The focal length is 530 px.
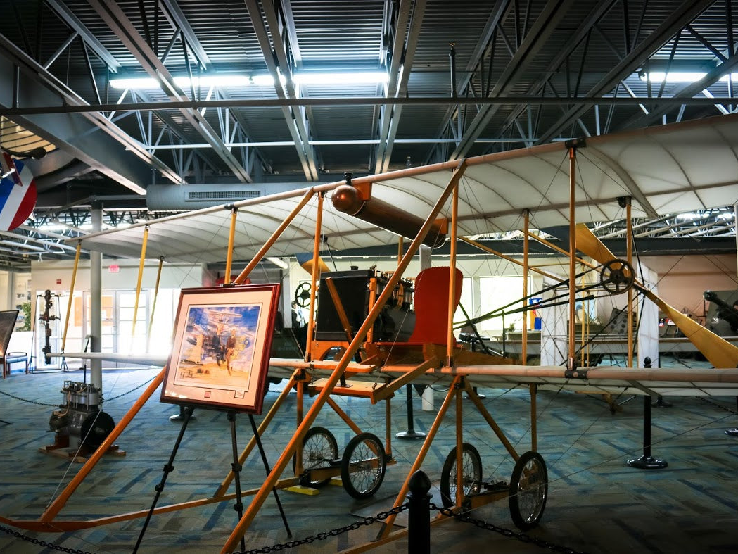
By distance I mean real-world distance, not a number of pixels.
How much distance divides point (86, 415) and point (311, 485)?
3.45 m

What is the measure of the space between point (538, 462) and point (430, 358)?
4.19ft

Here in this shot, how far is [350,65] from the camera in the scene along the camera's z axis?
7.17 meters

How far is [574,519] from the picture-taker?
446 centimetres

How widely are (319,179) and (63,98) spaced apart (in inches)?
211

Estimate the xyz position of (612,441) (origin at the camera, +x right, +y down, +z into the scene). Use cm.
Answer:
(331, 224, 723)

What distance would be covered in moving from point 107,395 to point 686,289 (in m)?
23.2

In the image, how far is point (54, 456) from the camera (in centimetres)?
661

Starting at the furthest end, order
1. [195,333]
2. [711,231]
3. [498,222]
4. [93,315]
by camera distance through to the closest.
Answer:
[711,231], [93,315], [498,222], [195,333]

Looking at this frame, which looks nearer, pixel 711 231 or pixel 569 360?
pixel 569 360

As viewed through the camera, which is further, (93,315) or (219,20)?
(93,315)

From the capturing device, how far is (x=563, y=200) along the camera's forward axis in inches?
206

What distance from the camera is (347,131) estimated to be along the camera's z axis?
10.1 m

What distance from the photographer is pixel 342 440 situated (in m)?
7.41

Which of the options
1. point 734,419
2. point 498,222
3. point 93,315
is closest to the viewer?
point 498,222

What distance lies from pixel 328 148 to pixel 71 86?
4932 mm

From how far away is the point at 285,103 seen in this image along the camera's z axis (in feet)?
20.7

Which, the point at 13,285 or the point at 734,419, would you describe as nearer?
the point at 734,419

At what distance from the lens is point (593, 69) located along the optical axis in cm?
775

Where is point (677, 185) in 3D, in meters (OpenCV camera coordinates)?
(2.65, -0.79, 4.57)

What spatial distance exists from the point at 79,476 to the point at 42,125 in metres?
5.37

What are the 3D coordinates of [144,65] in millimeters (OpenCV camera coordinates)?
(-2549, -2405, 5967)

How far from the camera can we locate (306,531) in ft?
13.5
